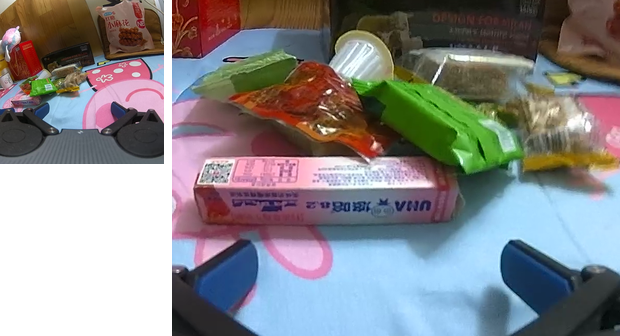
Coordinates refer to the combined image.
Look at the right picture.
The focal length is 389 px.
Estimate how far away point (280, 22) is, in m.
0.45
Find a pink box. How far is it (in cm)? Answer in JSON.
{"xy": [323, 191], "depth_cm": 16.0}
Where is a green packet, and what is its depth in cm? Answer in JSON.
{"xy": [443, 120], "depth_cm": 17.0}
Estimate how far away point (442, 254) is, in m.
0.16
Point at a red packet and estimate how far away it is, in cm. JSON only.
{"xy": [313, 106], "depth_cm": 19.8}
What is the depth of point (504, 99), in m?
0.27
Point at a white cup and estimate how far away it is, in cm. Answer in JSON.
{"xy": [362, 52], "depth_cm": 26.2}
